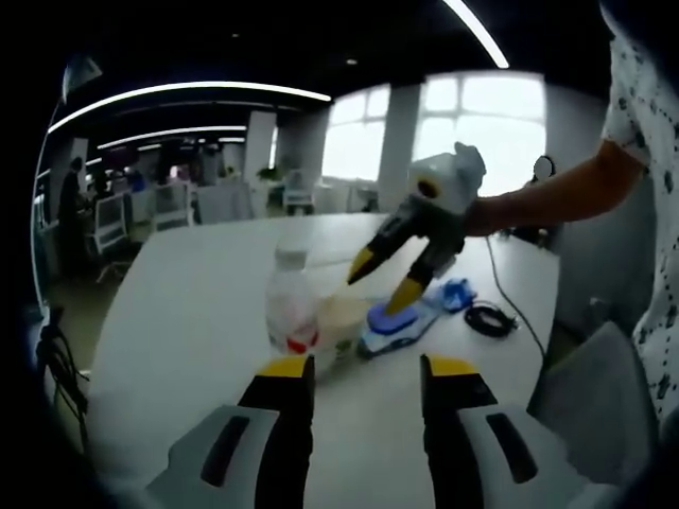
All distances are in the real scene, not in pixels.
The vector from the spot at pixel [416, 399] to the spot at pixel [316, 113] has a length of 545 centimeters.
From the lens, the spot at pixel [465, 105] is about 206 centimeters away.
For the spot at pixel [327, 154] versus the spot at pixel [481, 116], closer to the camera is the spot at pixel [481, 116].
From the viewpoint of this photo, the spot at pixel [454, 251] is 24 centimeters away.
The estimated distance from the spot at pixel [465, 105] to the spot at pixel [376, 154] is 162 centimeters.
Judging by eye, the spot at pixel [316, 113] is 426 centimeters from the camera.
